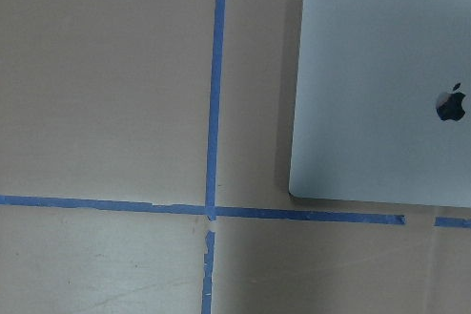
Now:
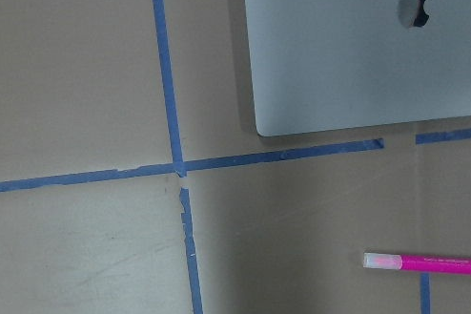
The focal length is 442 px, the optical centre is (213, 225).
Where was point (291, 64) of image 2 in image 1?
[330, 134]
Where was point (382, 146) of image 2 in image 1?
[403, 223]
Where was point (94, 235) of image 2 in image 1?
[119, 260]
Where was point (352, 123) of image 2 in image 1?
[378, 198]
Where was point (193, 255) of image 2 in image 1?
[208, 294]
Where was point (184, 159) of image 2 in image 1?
[216, 204]
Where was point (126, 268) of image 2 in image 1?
[143, 297]
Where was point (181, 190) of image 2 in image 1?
[208, 232]
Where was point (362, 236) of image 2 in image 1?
[371, 303]
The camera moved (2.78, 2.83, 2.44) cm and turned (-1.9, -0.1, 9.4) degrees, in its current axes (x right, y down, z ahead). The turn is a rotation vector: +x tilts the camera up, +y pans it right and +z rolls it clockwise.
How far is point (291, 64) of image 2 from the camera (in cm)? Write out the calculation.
In image 1: (330, 134)
Lens distortion: small
With the camera's turn undone = (330, 134) rotated by (1.9, 0.1, -9.4) degrees = (314, 100)
Shift in y = 100 - 64 = 36 px
Pixels from centre = 100 - 225 = -125 px
Depth = (focal length × move down - pixels from centre × move ahead) / shift = (442 × 2.83 - (-125) × 2.44) / 36 = (1250.86 - (-305)) / 36 = 1555.86 / 36 = 43.2 cm
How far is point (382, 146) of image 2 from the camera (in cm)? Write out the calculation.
In image 1: (403, 223)
Lens distortion: small
With the camera's turn undone = (403, 223) rotated by (1.9, 0.1, -9.4) degrees = (400, 177)
Shift in y = 177 - 146 = 31 px
Pixels from centre = 177 - 225 = -48 px
Depth = (focal length × move down - pixels from centre × move ahead) / shift = (442 × 2.83 - (-48) × 2.44) / 31 = (1250.86 - (-117.12)) / 31 = 1367.98 / 31 = 44.1 cm
